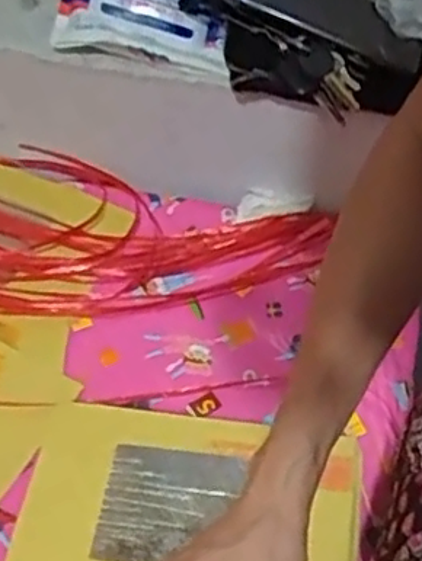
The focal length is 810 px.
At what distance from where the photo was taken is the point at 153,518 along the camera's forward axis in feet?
1.84

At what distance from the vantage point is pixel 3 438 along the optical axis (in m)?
0.66

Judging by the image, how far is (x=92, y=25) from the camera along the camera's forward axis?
710 millimetres

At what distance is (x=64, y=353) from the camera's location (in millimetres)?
714

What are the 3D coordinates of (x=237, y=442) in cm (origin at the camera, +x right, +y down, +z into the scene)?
(2.0, 12.1, 59.6)

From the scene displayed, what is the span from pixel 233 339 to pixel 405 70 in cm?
26.4

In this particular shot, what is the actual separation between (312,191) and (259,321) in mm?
136

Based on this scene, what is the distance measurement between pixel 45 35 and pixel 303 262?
29.8 cm

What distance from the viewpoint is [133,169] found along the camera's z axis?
829mm

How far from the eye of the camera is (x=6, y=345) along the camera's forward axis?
2.383 ft

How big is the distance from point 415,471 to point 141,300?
335mm

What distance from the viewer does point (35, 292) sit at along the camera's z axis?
747 mm

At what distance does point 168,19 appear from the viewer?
72.2 cm

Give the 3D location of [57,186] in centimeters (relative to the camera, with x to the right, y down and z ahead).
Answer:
(-14.7, -8.8, 83.0)

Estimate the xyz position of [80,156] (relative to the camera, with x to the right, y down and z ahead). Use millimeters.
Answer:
(-123, -116, 820)

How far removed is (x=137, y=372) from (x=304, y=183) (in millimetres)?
236

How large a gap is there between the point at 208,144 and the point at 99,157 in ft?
0.35

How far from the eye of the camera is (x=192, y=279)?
0.75 meters
